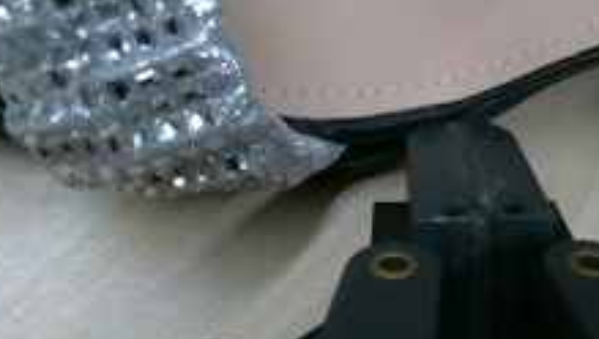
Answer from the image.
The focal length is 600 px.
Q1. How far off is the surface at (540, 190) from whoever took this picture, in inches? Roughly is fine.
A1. Maybe 3 inches.

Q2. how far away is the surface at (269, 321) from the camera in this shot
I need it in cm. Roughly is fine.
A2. The depth is 10 centimeters.

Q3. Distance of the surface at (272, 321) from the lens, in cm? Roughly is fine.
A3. It's about 10 centimeters away.

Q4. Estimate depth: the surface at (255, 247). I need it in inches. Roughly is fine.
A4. I'd say 4 inches.

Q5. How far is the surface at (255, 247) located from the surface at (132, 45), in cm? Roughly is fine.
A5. ~4 centimeters

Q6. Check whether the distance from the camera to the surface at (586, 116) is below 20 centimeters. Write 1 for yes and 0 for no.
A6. 1

